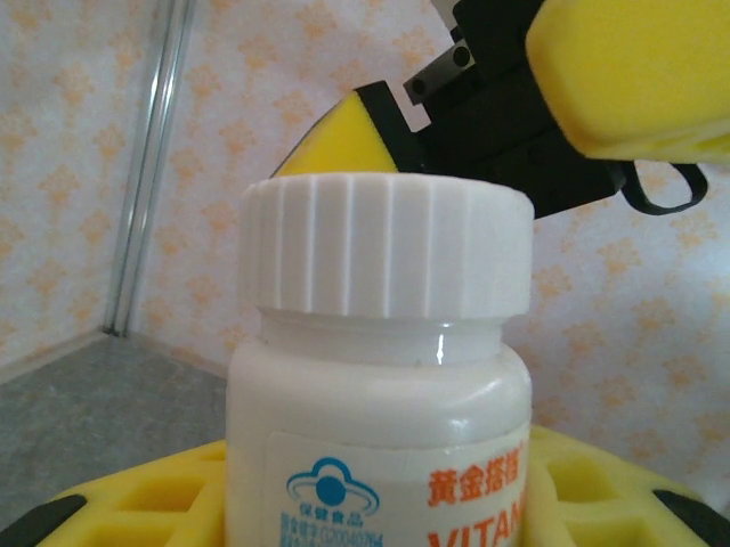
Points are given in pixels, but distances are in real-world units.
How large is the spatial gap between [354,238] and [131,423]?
0.57 metres

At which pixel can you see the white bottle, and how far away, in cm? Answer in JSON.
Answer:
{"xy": [382, 433], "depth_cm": 4.6}

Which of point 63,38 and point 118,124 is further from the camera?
point 118,124

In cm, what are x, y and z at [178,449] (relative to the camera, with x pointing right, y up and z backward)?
(-20.3, -19.6, -49.9)

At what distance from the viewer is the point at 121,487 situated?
65 mm

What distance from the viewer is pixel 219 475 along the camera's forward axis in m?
0.07

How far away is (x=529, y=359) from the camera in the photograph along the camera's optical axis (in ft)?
2.13

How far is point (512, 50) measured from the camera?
12.7cm

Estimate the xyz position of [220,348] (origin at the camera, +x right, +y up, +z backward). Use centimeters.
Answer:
(-22.7, -12.1, -73.4)

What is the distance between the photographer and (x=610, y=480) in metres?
0.06

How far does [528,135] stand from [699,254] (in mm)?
605

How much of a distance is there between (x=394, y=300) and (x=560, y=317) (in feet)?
2.14

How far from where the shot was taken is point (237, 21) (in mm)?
628

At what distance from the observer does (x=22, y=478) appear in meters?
0.41

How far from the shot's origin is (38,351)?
1.978 feet

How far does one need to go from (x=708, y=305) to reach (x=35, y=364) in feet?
2.93

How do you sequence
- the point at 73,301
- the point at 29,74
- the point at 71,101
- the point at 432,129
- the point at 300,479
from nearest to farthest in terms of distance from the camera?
the point at 300,479
the point at 432,129
the point at 29,74
the point at 71,101
the point at 73,301

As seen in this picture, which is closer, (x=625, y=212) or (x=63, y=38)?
(x=63, y=38)
